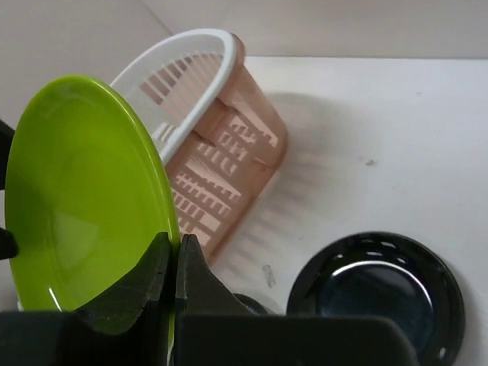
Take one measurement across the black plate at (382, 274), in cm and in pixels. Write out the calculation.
True span ≈ 13.9 cm
Opposite edges: (313, 257), (462, 335)
Span in pixels = √((462 - 313)² + (335 - 257)²) = 168 px
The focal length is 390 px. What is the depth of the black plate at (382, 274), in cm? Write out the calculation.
Distance = focal length · true span / span in pixels = 390 · 13.9 / 168 = 32.3 cm
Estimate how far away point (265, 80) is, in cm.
65.6
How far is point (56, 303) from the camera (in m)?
0.223
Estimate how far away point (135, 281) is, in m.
0.095
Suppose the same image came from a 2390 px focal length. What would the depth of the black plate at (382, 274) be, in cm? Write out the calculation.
Distance = focal length · true span / span in pixels = 2390 · 13.9 / 168 = 197.7 cm
